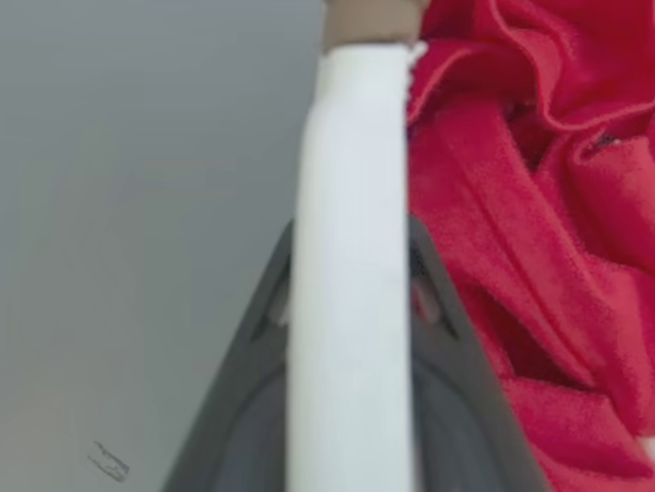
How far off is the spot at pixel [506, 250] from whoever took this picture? 11.2 centimeters
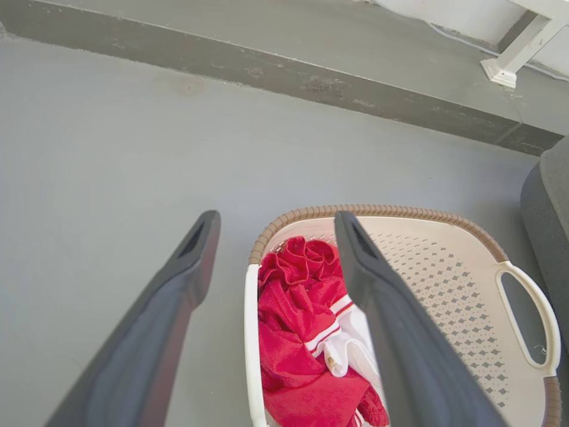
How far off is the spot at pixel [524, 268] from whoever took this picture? 51.2 centimeters
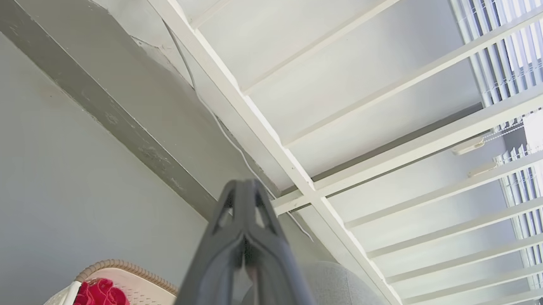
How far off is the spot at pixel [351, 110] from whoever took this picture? 81.0 centimeters
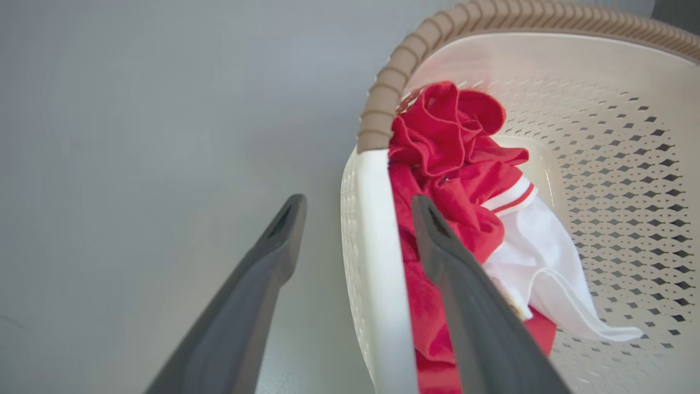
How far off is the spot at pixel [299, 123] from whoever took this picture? 22.0 centimeters
